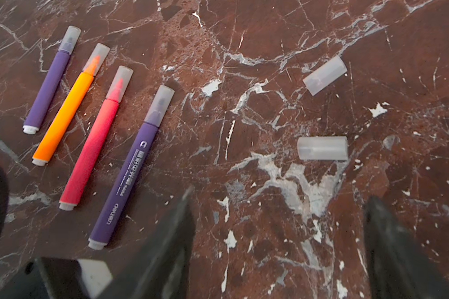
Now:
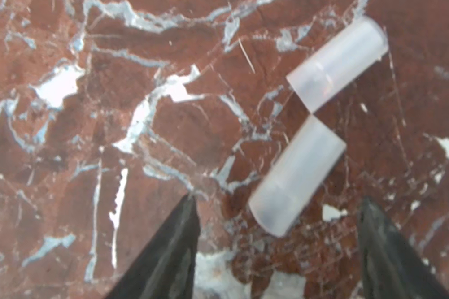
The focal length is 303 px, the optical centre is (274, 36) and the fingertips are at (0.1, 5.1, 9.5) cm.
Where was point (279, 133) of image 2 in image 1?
[299, 106]
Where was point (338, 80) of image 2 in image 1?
[324, 82]
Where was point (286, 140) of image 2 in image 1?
[302, 109]
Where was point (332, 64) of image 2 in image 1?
[320, 73]
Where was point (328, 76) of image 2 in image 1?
[318, 78]
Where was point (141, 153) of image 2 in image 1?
[241, 114]
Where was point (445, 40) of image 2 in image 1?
[376, 67]
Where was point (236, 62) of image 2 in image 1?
[283, 77]
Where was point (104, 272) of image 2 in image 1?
[221, 161]
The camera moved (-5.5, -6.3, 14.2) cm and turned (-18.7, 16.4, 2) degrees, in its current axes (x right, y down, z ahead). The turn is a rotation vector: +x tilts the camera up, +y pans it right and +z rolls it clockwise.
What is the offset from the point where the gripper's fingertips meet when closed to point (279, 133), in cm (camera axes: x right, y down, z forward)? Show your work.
Same point in image 1: (299, 106)
Lens distortion: small
Without the rotation = (299, 106) rotated by (18.7, -16.4, -2) degrees = (212, 6)
Disparity in y = 6 − 133 = -127 px
Pixels from centre = 6 − 36 = -30 px
Depth = (focal length × move down − pixels from centre × move ahead) ÷ disparity = (303 × (-6.3) − (-30) × 14.2) ÷ (-127) = (-1908.9 − (-426)) ÷ (-127) = -1482.9 ÷ (-127) = 11.7 cm
Right of the camera ≈ 0.2 cm
Down from the camera ≈ 3.5 cm
From the fingertips = (right, down, depth) − fingertips = (0.2, 3.5, 11.7) − (0.1, 5.1, 9.5) = (0.1, -1.6, 2.2) cm
Is that point where the fingertips would close? no
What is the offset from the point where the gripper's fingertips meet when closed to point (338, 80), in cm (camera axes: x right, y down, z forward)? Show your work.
Same point in image 1: (324, 82)
Lens distortion: small
Without the rotation = (324, 82) rotated by (18.7, -16.4, -2) degrees = (236, -19)
Disparity in x = 236 − 338 = -102 px
Pixels from centre = 236 − 274 = -38 px
Depth = (focal length × move right − pixels from centre × move ahead) ÷ disparity = (303 × (-5.5) − (-38) × 14.2) ÷ (-102) = (-1666.5 − (-539.6)) ÷ (-102) = -1126.9 ÷ (-102) = 11.0 cm
Right of the camera = (x − centre x) × depth ÷ focal length = (338 − 274) × 11.0 ÷ 303 = 2.3 cm
Down from the camera = (y − centre y) × depth ÷ focal length = (80 − 36) × 11.0 ÷ 303 = 1.6 cm
From the fingertips = (right, down, depth) − fingertips = (2.3, 1.6, 11.0) − (0.1, 5.1, 9.5) = (2.2, -3.5, 1.5) cm
Is that point where the fingertips would close? no
